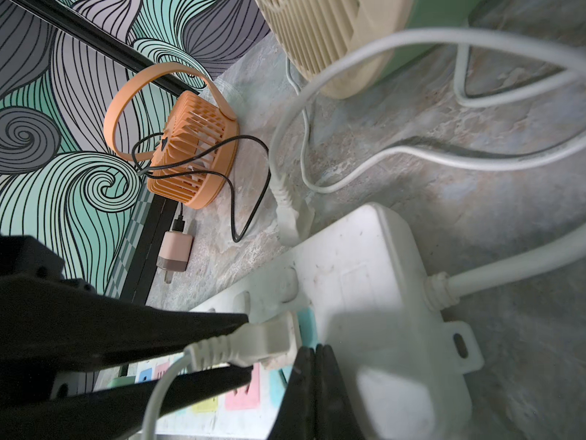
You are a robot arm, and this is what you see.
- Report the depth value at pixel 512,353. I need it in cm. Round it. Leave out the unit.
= 8
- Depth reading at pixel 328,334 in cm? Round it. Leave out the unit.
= 10
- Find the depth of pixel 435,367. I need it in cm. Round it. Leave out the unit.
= 7
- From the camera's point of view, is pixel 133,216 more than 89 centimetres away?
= No.
